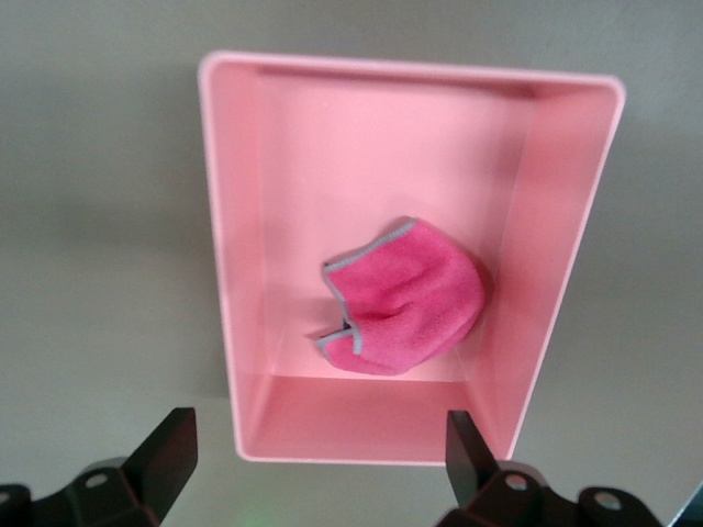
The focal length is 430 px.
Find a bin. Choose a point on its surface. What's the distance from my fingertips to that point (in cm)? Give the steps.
Where the fingertips would meet: pixel (326, 419), depth ≈ 16.4 cm
Bin: pixel (554, 264), depth ≈ 31.4 cm
Forward = object depth - fingertip depth = 31.4 - 16.4 = 15.0 cm
Right of the fingertips ≈ 15.9 cm
Down from the fingertips ≈ -6.1 cm
Total distance = √(forward² + right² + down²) = √(15.0² + 15.9² + (-6.1)²) = 22.7 cm
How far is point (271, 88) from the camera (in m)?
0.329
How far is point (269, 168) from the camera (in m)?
0.357
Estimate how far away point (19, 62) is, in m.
0.317
